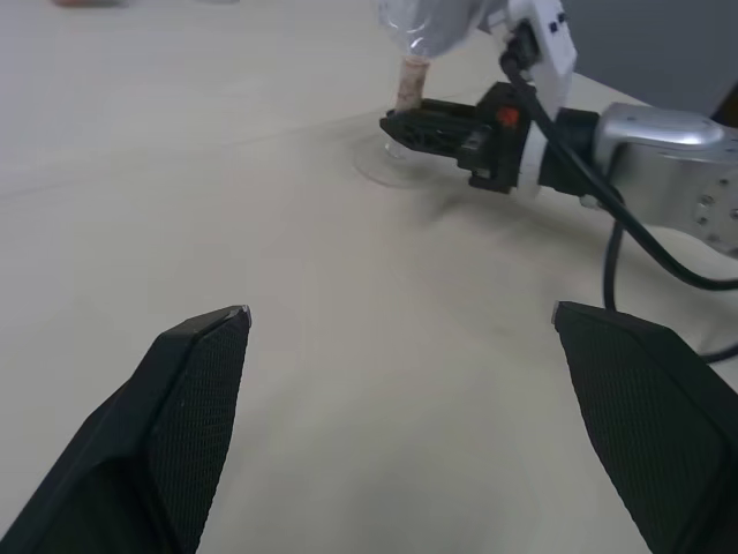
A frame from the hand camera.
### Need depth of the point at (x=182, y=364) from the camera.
The camera is 6.9 cm from the point at (x=182, y=364).

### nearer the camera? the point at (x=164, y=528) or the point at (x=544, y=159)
It's the point at (x=164, y=528).

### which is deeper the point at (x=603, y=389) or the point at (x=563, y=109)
The point at (x=563, y=109) is more distant.

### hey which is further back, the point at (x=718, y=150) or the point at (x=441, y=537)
The point at (x=718, y=150) is further away.

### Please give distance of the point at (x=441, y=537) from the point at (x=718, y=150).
It's about 21.8 cm.

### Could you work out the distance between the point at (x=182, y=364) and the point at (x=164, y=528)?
Roughly 2.3 cm in a straight line.

